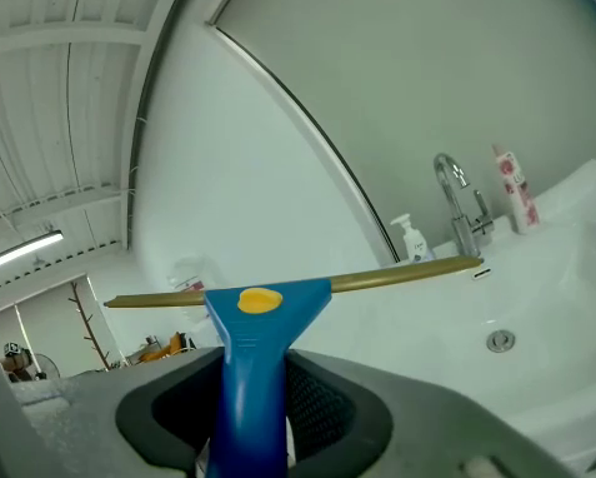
the point at (x=113, y=110) depth from viewpoint = 101.6cm.
the point at (x=176, y=245)–the point at (x=399, y=132) distance = 175.2cm.
which farther the point at (x=176, y=245) or the point at (x=337, y=192) = The point at (x=176, y=245).
distance from camera to the point at (x=171, y=113) = 101.7cm.
distance between the point at (x=366, y=154) and the point at (x=113, y=110) = 204.4cm.
Euclidean distance the point at (x=337, y=192) to the point at (x=178, y=125) = 115.9cm.
